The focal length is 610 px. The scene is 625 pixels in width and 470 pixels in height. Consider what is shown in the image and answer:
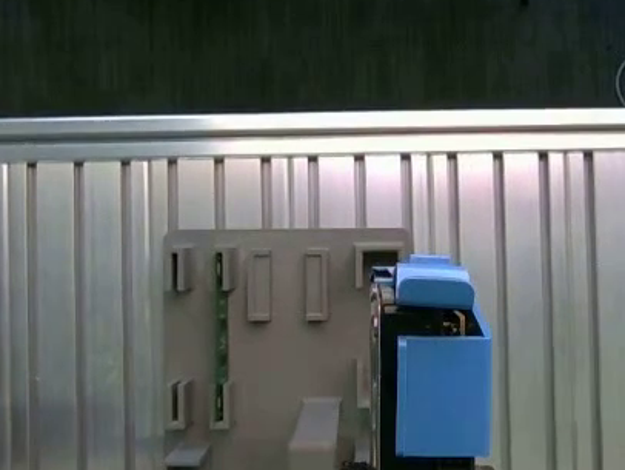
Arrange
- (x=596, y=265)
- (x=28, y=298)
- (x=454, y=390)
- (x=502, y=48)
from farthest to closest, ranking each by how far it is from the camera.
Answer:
1. (x=502, y=48)
2. (x=28, y=298)
3. (x=596, y=265)
4. (x=454, y=390)

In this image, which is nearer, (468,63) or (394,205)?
(394,205)

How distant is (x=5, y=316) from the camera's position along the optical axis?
538 millimetres

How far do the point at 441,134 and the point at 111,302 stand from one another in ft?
1.02

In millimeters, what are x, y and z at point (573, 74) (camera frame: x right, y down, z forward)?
(579, -357, 1291)

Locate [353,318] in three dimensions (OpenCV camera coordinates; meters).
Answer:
(0.035, 0.069, 0.507)

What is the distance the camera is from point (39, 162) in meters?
0.54

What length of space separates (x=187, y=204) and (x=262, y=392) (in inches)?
6.66

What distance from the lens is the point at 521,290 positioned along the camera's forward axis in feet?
1.66

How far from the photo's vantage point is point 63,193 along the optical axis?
536 mm

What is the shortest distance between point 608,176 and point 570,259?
80 mm

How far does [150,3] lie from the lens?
1367 mm

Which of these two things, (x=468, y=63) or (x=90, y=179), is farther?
(x=468, y=63)

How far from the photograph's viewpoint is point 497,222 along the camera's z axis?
0.51 metres

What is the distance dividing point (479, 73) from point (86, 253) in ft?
3.35

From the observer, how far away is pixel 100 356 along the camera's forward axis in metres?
0.53

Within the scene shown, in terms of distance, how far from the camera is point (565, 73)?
1.29m

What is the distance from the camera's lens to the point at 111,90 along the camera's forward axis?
53.86 inches

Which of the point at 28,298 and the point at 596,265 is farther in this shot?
the point at 28,298

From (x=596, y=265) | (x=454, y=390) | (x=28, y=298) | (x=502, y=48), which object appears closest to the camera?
(x=454, y=390)

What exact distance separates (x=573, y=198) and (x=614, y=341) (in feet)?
0.42

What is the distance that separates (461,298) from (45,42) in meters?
1.46

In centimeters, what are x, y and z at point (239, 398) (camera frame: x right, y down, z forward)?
(-5.9, 13.5, 51.4)
